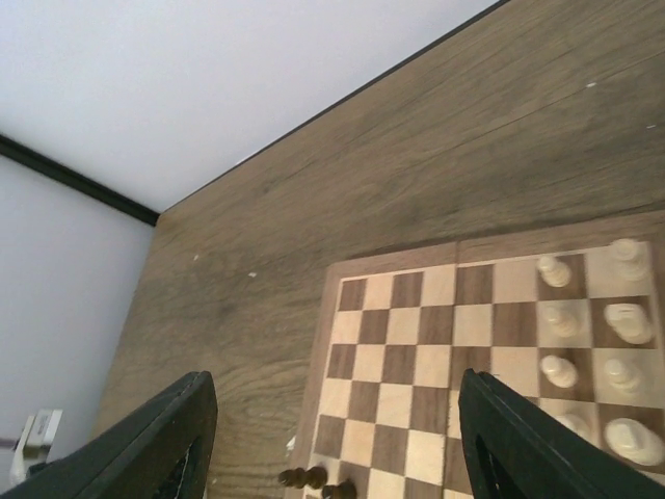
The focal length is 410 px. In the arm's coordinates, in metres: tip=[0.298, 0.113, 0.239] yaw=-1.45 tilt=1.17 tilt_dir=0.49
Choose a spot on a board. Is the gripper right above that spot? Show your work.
Board: at (416, 344)
Spot straight below the gripper: (583, 474)
Offset right in the image: about -0.085 m
Offset up in the image: about 0.092 m
Image right, in the arm's axes = (cos(yaw), sin(yaw)) = (cos(-1.45), sin(-1.45)) = (0.121, -0.993)
Image up, in the arm's axes = (-sin(yaw), cos(yaw)) = (0.993, 0.121)
Move = offset right * image right + offset up * image up = -0.085 * (0.121, -0.993) + 0.092 * (0.993, 0.121) = (0.081, 0.096) m
Goal = tip + move = (0.298, 0.113) + (0.081, 0.096) = (0.379, 0.209) m
Distance to move = sqrt(0.081^2 + 0.096^2) = 0.126 m
Lined up (within 0.02 m)? 0.126 >= 0.02, so no
